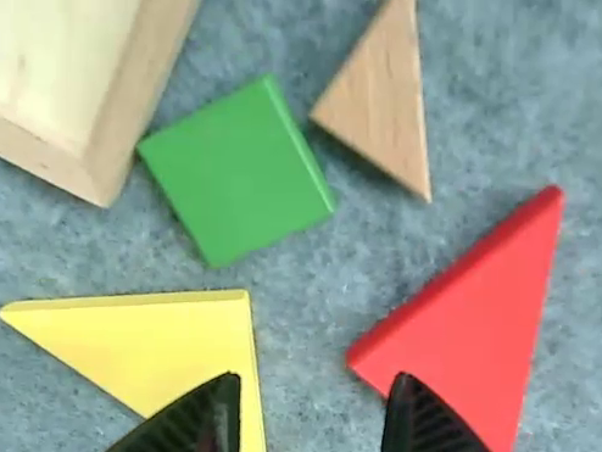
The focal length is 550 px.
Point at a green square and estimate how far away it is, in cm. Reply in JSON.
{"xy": [237, 168], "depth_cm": 12.6}
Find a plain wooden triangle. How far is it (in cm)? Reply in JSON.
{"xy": [386, 96], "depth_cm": 11.7}
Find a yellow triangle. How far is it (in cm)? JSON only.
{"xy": [161, 341], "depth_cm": 14.9}
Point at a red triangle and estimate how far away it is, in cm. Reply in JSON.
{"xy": [472, 324], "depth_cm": 14.4}
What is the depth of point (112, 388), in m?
0.157
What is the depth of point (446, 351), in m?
0.148
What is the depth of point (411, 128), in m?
0.119
